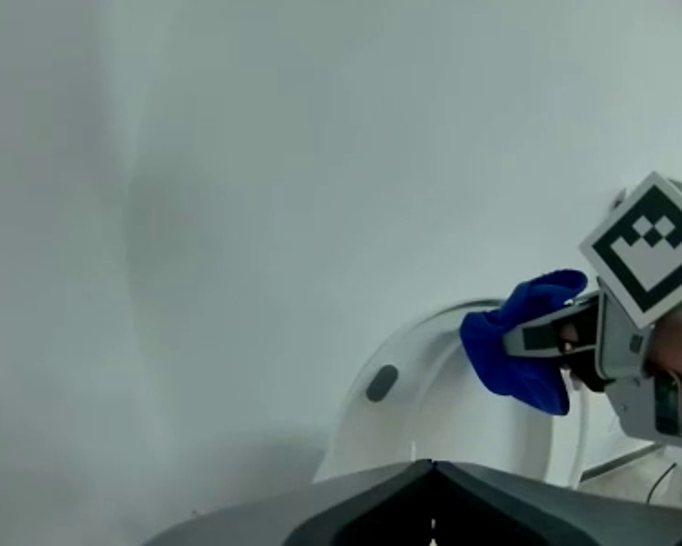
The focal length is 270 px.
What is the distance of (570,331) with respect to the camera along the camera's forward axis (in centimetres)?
13.7

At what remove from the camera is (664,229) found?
2.96 inches

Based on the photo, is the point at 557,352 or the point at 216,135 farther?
the point at 216,135

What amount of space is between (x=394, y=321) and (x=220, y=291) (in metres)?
0.33

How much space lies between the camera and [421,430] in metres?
0.25

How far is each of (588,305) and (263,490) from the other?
76.3 centimetres

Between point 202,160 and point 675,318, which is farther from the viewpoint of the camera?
point 202,160

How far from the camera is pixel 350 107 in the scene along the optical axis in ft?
1.53

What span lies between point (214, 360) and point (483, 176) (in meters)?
0.63

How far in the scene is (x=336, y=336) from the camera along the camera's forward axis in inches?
20.51

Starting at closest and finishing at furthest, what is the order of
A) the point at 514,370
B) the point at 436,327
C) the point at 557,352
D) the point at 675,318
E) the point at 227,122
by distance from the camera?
the point at 675,318 → the point at 557,352 → the point at 514,370 → the point at 436,327 → the point at 227,122

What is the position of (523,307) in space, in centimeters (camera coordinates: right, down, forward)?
(14.0, 2.3, 18.0)

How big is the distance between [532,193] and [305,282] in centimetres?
49.3

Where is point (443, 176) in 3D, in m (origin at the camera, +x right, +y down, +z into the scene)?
(0.180, -0.185, 0.484)

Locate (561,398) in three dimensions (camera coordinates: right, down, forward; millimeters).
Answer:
(170, 96, 153)

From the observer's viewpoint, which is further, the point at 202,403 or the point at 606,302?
the point at 202,403

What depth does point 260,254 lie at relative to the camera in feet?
1.64

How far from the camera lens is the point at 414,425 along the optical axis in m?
0.25

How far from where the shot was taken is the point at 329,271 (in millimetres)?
505

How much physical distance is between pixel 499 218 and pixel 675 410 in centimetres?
48.7

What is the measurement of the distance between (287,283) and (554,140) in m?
0.63

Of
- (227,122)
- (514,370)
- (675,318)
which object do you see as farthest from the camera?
(227,122)

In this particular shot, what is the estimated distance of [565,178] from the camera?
1.568 ft
